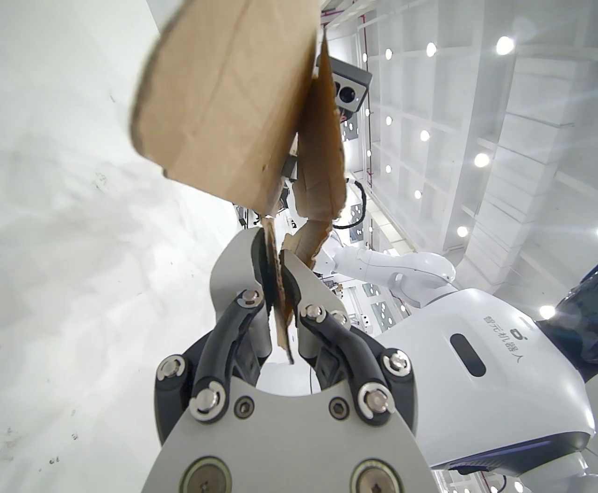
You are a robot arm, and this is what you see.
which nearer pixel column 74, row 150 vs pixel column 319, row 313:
Pixel column 319, row 313
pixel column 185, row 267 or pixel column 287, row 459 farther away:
Pixel column 185, row 267
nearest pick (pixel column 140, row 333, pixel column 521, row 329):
Pixel column 140, row 333
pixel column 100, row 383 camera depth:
19.2 centimeters
